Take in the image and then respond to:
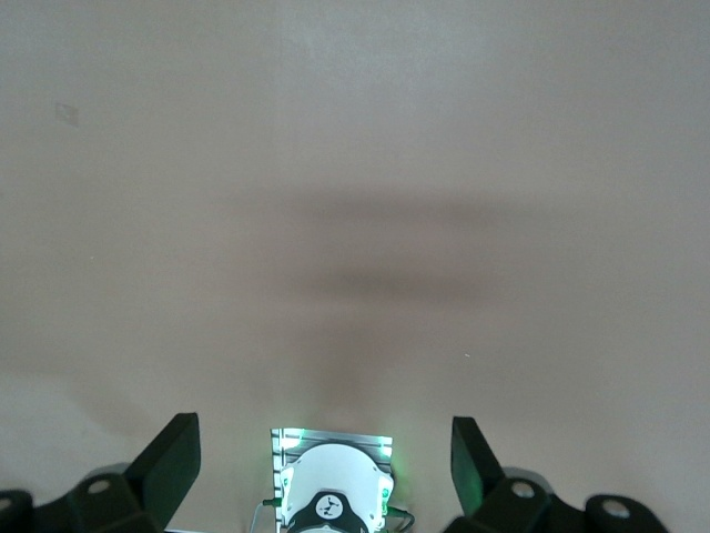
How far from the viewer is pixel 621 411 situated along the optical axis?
631mm

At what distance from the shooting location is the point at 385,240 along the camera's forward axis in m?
0.567

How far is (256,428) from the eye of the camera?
0.696 meters

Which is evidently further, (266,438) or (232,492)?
(232,492)

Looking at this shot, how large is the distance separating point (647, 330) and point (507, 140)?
0.329m

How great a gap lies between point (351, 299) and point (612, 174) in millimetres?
364

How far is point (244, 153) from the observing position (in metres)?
0.542

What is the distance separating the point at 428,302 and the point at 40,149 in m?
0.556

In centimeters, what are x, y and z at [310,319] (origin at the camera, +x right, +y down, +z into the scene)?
(-6.9, 7.3, 61.7)

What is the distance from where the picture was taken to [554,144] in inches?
20.03

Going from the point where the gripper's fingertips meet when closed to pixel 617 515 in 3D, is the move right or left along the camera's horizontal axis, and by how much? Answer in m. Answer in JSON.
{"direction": "right", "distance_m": 0.067}

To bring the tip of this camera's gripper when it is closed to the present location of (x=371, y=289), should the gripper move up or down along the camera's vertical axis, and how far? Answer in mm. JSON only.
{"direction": "up", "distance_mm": 31}

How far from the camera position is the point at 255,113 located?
1.718 ft

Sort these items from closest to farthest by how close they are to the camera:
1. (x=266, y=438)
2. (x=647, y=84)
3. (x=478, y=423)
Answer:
1. (x=647, y=84)
2. (x=478, y=423)
3. (x=266, y=438)

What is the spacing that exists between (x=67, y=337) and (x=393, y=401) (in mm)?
516

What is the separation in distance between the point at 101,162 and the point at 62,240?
13.7 cm

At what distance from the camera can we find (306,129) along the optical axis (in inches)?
20.69

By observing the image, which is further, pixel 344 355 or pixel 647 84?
pixel 344 355

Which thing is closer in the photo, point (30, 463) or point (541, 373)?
point (541, 373)

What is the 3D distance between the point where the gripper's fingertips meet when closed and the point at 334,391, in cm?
51.2

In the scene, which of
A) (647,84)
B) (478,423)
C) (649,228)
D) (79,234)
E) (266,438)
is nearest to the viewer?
(647,84)

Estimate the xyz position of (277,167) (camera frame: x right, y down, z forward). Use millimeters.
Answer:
(-101, -128, 545)

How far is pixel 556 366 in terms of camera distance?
0.613 meters

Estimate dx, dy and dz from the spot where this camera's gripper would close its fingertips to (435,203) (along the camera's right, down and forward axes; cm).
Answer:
(10.9, -14.1, 38.1)

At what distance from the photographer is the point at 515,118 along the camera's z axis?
50.2cm

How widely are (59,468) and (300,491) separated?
0.473 meters

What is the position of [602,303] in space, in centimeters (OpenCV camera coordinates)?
(33.0, 4.8, 57.4)
